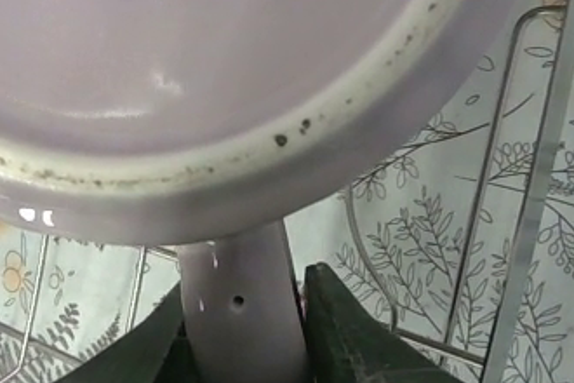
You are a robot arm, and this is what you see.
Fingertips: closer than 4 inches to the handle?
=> yes
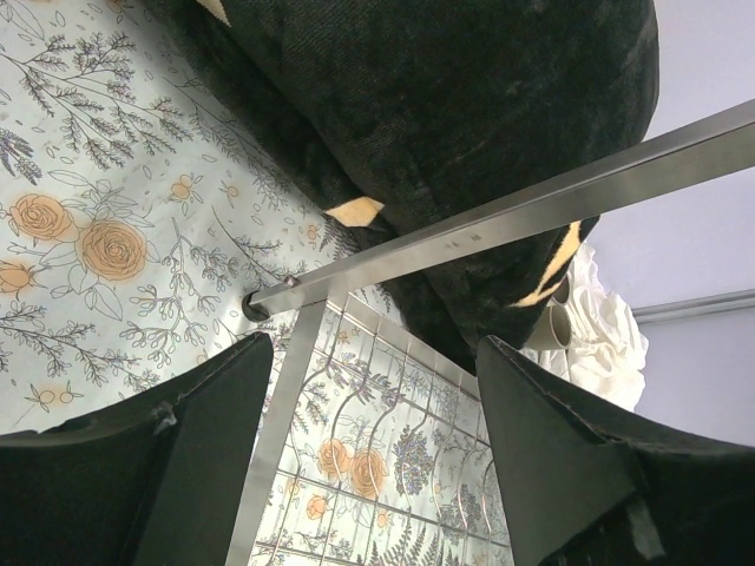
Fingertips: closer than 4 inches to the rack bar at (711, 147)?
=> no
